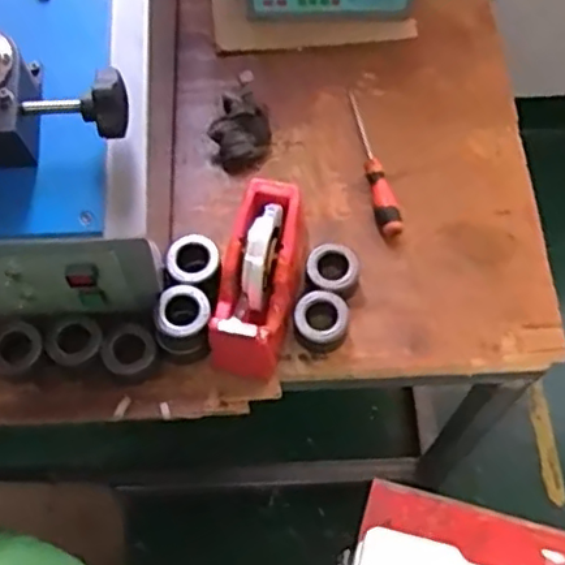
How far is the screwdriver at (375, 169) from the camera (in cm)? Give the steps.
Edges: (348, 95), (396, 240)
Physical span across the line of sight ≈ 19.1 cm
Apparent span = √((396 - 348)² + (240 - 95)²) = 153 px
Focal length ≈ 760 px
Distance = focal length × physical span / apparent span = 760 × 19.1 / 153 = 94.9 cm
